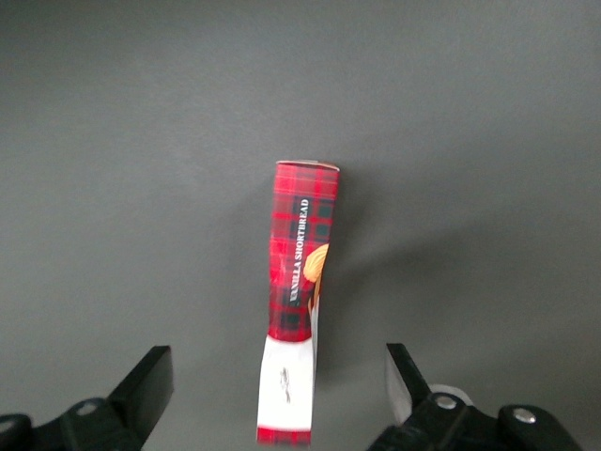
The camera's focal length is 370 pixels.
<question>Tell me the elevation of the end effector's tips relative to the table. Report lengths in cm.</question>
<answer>~18.8 cm</answer>
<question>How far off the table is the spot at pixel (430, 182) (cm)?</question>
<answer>~0.0 cm</answer>
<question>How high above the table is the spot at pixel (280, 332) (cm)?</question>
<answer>~10.2 cm</answer>
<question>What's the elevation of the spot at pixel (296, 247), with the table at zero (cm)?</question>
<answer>~10.3 cm</answer>
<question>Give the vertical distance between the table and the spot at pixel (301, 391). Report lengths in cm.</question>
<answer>~10.2 cm</answer>
